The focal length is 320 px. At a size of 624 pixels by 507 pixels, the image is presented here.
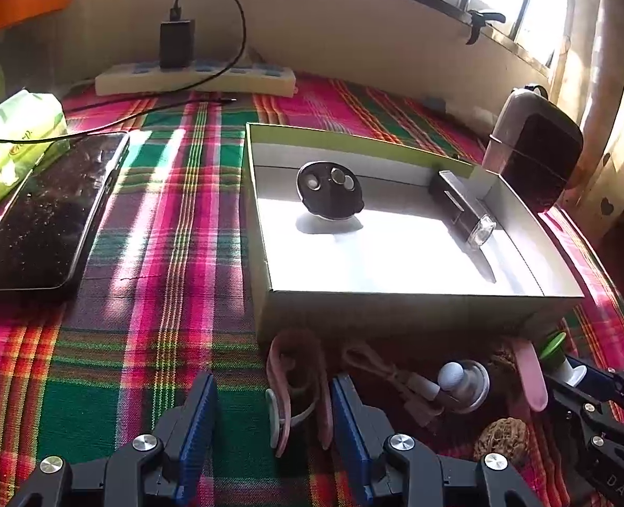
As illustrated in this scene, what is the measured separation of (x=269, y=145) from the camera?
229mm

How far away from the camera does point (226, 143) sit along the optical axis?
0.836 ft

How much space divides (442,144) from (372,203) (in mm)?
248

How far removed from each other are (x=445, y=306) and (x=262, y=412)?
0.316 ft

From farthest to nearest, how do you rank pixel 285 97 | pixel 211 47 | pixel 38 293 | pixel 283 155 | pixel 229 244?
pixel 211 47 → pixel 285 97 → pixel 283 155 → pixel 229 244 → pixel 38 293

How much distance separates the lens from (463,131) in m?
0.491

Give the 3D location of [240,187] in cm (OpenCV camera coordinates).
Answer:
(-4.7, -4.6, 21.3)

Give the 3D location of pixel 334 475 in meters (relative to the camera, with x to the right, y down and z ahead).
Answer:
(0.011, 0.085, 0.105)

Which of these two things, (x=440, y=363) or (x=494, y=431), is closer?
(x=494, y=431)

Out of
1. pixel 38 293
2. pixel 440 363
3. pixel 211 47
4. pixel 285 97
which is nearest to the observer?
pixel 38 293

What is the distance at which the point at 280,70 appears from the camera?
0.383 meters

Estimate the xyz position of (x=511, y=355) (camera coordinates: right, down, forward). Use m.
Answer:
(0.106, 0.048, 0.140)

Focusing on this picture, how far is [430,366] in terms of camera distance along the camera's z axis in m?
0.150

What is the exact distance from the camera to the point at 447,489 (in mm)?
60

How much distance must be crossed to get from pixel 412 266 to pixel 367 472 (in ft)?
0.479

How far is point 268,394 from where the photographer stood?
116mm

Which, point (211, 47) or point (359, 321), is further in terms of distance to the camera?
point (211, 47)

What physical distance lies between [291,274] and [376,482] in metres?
0.116

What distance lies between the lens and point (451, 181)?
0.798 feet

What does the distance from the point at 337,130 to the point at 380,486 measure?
1.017ft

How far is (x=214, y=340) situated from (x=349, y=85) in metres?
0.494

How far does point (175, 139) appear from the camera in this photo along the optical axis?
0.812 feet

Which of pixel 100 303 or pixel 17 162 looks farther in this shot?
pixel 17 162
